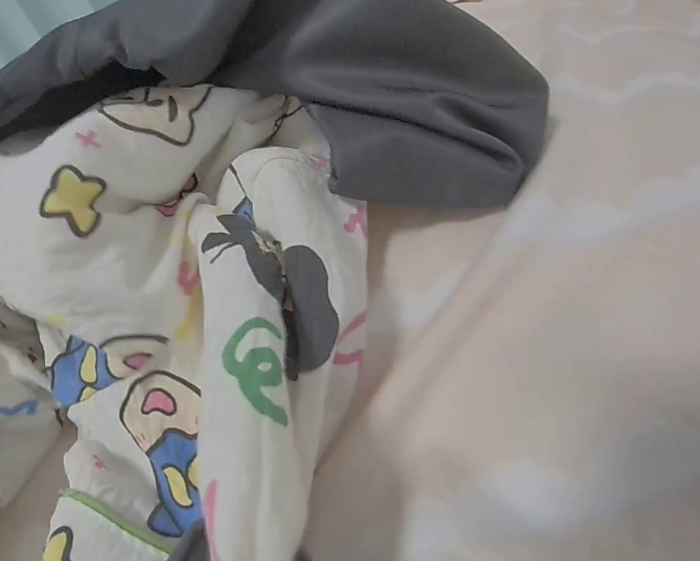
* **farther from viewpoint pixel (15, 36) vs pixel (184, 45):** pixel (15, 36)
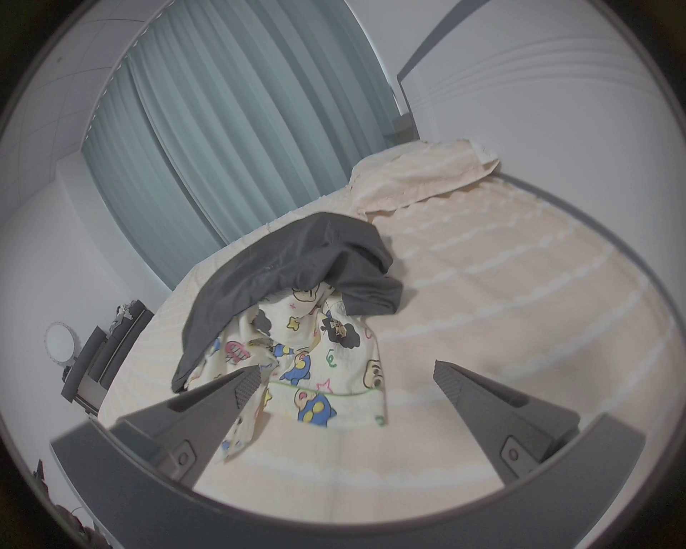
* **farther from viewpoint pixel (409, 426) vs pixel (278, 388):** pixel (278, 388)
